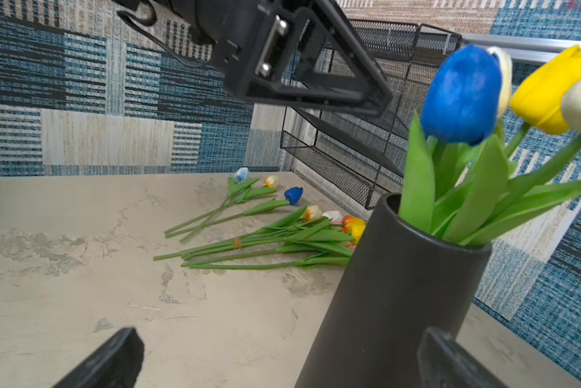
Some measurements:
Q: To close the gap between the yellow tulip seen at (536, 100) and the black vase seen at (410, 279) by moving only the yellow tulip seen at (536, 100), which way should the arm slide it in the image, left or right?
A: left
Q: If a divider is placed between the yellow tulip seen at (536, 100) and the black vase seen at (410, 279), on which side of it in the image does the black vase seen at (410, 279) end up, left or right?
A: left
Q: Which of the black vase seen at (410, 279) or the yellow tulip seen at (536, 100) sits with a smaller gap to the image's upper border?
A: the yellow tulip
